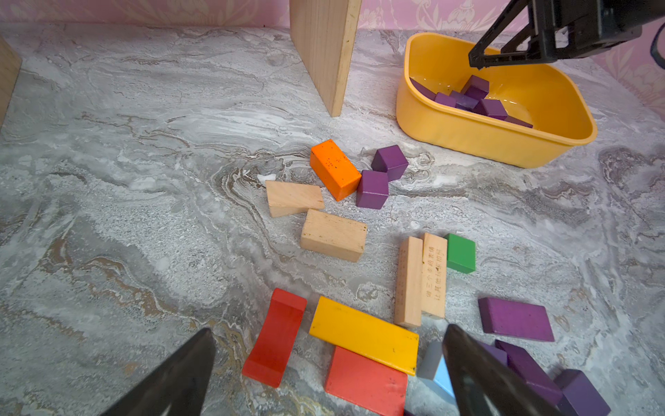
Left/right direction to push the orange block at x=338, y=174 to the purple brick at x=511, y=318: right.
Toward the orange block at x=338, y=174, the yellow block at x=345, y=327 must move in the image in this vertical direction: up.
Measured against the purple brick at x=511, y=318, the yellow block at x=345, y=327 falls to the left in the image.
